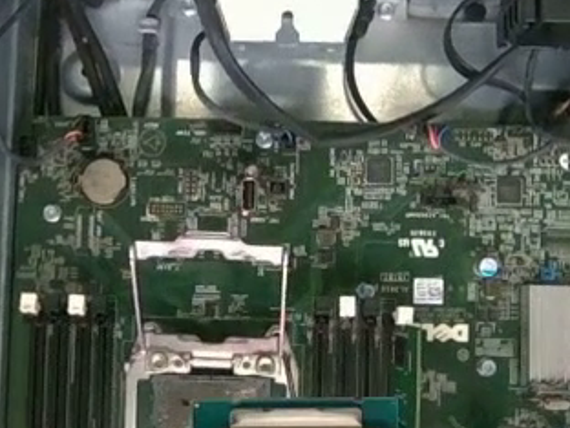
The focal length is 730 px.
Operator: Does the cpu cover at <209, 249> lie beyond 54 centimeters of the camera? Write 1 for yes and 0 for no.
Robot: 0
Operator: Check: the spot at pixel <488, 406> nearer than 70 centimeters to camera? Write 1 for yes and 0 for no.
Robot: 1
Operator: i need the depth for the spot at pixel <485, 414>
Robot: About 32 centimeters.
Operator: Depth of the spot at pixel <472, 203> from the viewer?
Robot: About 33 centimeters.
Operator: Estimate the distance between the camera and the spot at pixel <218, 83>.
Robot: About 34 centimeters.
